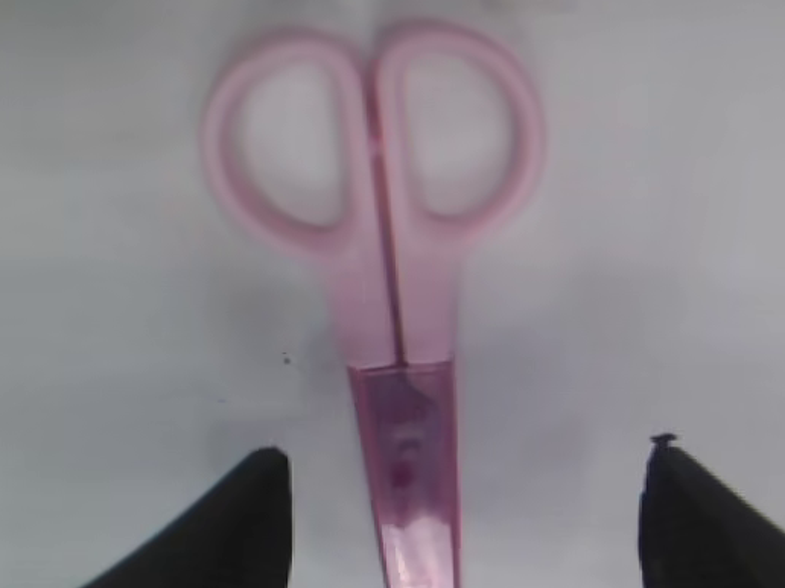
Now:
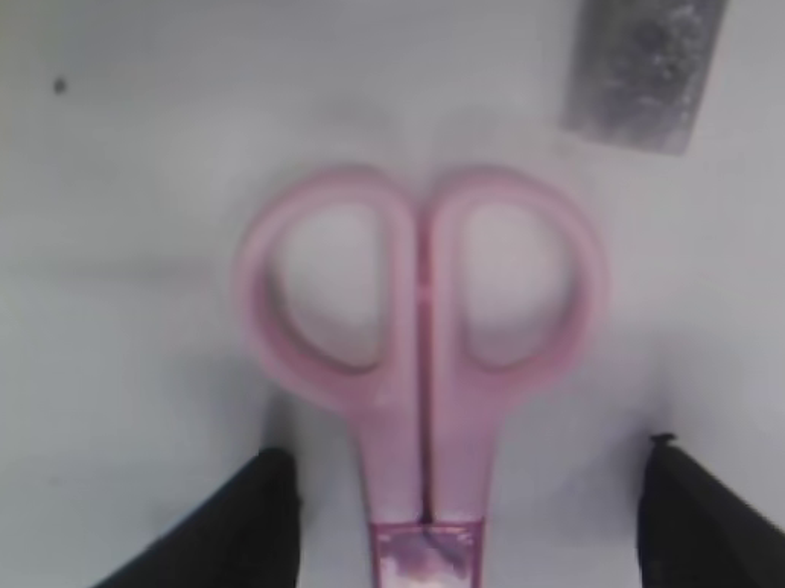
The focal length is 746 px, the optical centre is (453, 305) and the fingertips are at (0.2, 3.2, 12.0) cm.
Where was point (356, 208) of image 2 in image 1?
[307, 69]
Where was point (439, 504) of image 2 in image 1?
[410, 347]
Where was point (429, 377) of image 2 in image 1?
[390, 230]
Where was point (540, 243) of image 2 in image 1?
[480, 94]
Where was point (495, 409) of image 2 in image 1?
[453, 258]
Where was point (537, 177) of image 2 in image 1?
[471, 28]
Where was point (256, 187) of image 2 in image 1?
[213, 55]
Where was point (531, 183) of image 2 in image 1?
[466, 32]
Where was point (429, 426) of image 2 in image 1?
[394, 275]
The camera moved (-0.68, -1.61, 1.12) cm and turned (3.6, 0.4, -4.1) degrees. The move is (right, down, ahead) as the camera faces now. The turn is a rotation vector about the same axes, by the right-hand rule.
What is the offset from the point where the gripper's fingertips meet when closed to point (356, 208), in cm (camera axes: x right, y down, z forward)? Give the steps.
Match in image 1: (307, 69)
Lens distortion: small
With the camera's turn undone = (307, 69) rotated by (-3.6, -0.4, 4.1) degrees = (320, 110)
Parallax in y = 110 - 208 = -98 px
Pixels from centre = 110 - 305 = -195 px
Depth = (focal length * move down - pixels from centre * move ahead) / parallax = (746 * (-1.61) - (-195) * 1.12) / (-98) = (-1201.06 - (-218.4)) / (-98) = -982.66 / (-98) = 10.0 cm
Right of the camera = (x - centre x) * depth / focal length = (356 - 453) * 10.0 / 746 = -1.3 cm
Down from the camera = (y - centre y) * depth / focal length = (208 - 305) * 10.0 / 746 = -1.3 cm
From the fingertips = (right, down, depth) - fingertips = (-1.3, -1.3, 10.0) - (0.2, 3.2, 12.0) = (-1.5, -4.5, -2.0) cm
Would closing now pinch that exact spot? no
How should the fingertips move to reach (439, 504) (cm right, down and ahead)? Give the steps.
Match in image 1: (410, 347)
Lens distortion: small
With the camera's turn undone = (410, 347) rotated by (-3.6, -0.4, 4.1) degrees = (400, 391)
Parallax in y = 391 - 504 = -113 px
Pixels from centre = 391 - 305 = 86 px
Depth = (focal length * move down - pixels from centre * move ahead) / parallax = (746 * (-1.61) - 86 * 1.12) / (-113) = (-1201.06 - 96.32) / (-113) = -1297.38 / (-113) = 11.5 cm
Right of the camera = (x - centre x) * depth / focal length = (439 - 453) * 11.5 / 746 = -0.2 cm
Down from the camera = (y - centre y) * depth / focal length = (504 - 305) * 11.5 / 746 = 3.1 cm
From the fingertips = (right, down, depth) - fingertips = (-0.2, 3.1, 11.5) - (0.2, 3.2, 12.0) = (-0.4, -0.1, -0.5) cm
Would closing now pinch that exact spot? yes
